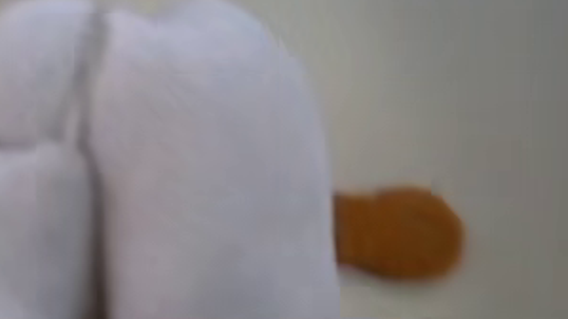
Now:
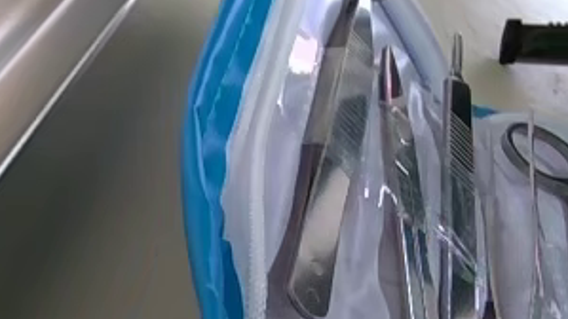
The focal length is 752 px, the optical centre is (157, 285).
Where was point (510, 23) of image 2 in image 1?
out of view
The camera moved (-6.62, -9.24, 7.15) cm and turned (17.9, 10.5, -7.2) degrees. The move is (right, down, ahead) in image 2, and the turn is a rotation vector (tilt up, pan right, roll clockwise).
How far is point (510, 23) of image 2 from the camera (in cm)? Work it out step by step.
Same point in image 1: out of view, so can't triangulate
Estimated depth ~ 24.6 cm
